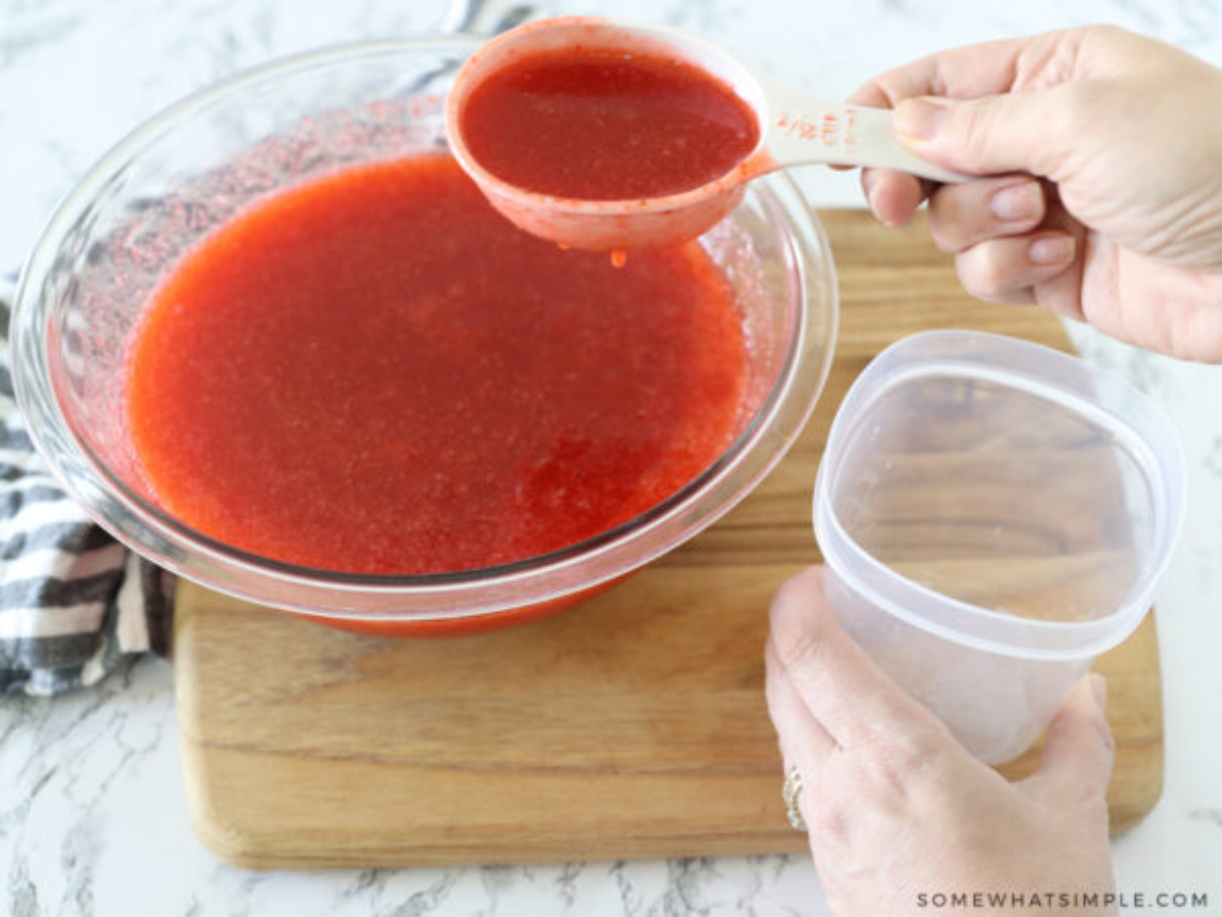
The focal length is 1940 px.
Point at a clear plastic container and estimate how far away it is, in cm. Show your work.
Location: (994, 526)
Edge pixels: (986, 759), (994, 335)
Size in the image = √((994 - 986)² + (759 - 335)²) = 424 px
Real size ≈ 12.8 cm
Distance = focal length × real size / size in the image = 1940 × 12.8 / 424 = 58.6 cm
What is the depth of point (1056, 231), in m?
0.583
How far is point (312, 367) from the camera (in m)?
0.602
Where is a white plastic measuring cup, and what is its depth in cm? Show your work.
Location: (703, 204)
Edge pixels: (447, 131), (964, 176)
Size in the image = √((964 - 447)² + (176 - 131)²) = 519 px
Real size ≈ 14.5 cm
Distance = focal length × real size / size in the image = 1940 × 14.5 / 519 = 54.2 cm
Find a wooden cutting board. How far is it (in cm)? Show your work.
Location: (575, 677)
Edge pixels: (200, 824), (1064, 343)
Size in the image = √((1064 - 200)² + (824 - 343)²) = 989 px
Real size ≈ 29.4 cm
Distance = focal length × real size / size in the image = 1940 × 29.4 / 989 = 57.7 cm
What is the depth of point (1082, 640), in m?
0.514
